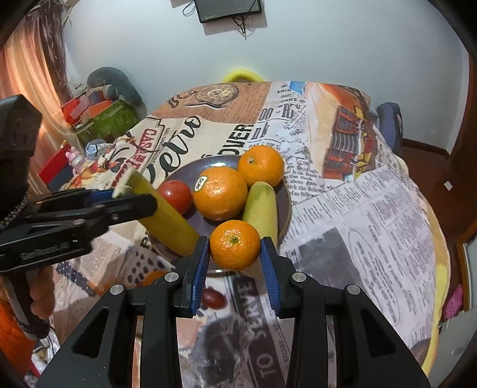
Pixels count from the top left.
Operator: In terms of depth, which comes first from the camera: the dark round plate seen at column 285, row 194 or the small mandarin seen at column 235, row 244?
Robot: small mandarin
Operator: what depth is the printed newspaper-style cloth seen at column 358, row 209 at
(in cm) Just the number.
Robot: 20.2
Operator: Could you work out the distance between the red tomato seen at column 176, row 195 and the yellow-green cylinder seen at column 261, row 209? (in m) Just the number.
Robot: 0.108
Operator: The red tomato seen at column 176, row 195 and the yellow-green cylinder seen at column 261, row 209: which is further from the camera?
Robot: red tomato
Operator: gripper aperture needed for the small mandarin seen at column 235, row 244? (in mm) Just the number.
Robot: 30
